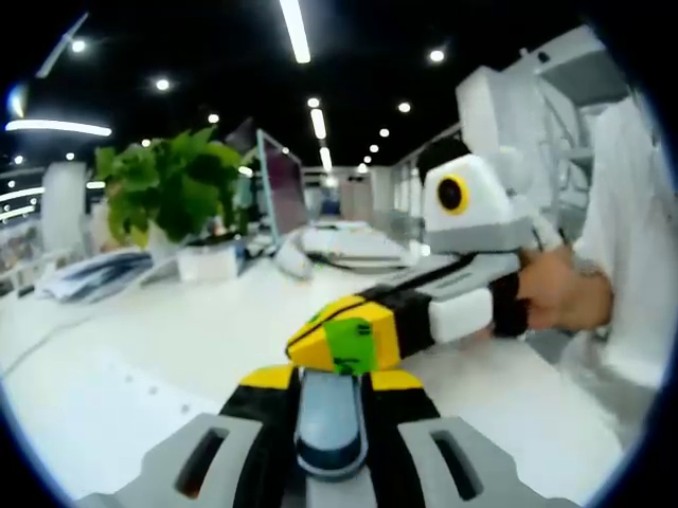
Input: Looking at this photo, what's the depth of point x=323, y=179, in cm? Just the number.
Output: 606.3
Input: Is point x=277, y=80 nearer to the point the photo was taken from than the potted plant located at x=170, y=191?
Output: No.
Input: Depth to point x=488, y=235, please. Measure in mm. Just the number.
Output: 118
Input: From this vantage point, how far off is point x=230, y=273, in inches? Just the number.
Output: 12.4
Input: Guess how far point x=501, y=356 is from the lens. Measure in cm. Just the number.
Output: 12.6
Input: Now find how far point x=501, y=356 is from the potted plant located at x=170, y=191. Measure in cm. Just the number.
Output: 42.1
